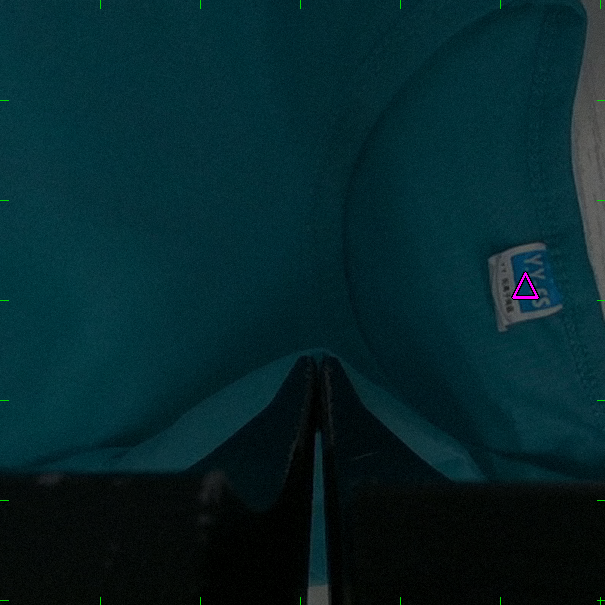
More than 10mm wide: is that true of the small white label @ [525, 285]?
yes
